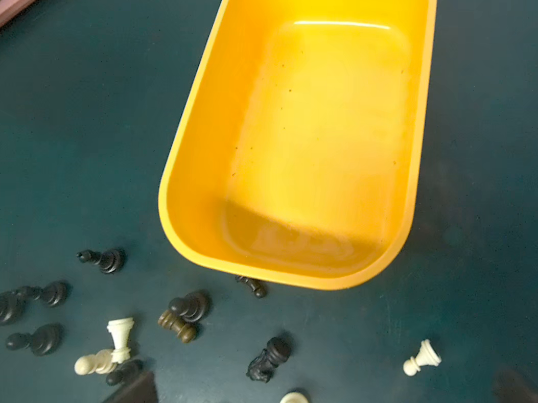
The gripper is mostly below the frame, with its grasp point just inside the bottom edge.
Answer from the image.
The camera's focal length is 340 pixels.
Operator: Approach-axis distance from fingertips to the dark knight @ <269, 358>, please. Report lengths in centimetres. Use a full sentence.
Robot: Counting only the direction the gripper points, the dark knight @ <269, 358> is ahead of the jaw tips by 10.5 centimetres.
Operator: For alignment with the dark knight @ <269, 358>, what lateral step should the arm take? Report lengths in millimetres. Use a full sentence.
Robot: The lateral move that lines the hand up with the dark knight @ <269, 358> is 34 millimetres left.
